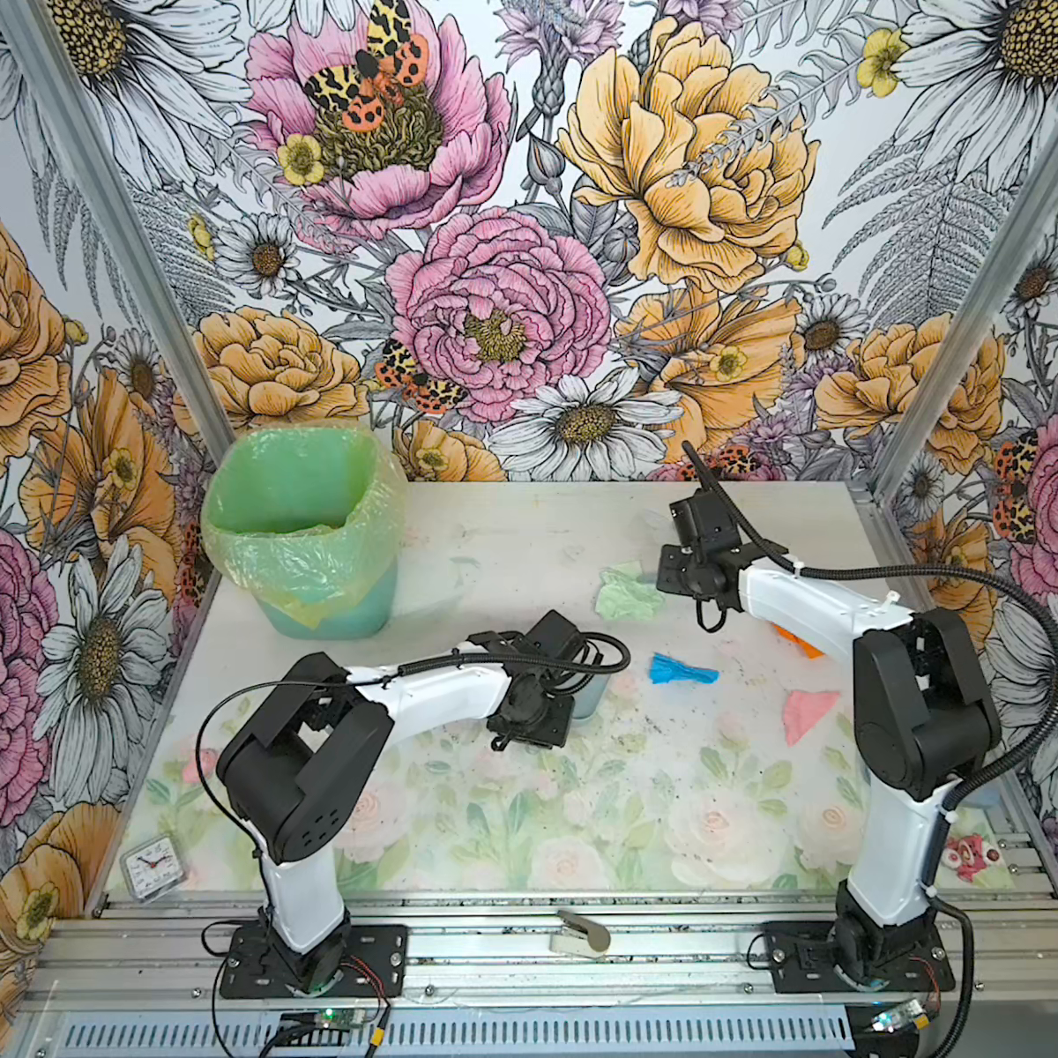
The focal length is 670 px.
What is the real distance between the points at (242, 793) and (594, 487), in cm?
87.4
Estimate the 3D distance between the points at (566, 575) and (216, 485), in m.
0.54
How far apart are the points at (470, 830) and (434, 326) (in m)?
0.72
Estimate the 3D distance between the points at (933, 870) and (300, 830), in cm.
54.1
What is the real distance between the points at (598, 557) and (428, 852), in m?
0.52
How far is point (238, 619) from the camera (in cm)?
103.1
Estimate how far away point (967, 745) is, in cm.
53.0
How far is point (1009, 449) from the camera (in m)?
0.96
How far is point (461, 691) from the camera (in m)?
0.60
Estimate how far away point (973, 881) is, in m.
0.81
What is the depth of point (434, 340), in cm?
103.6
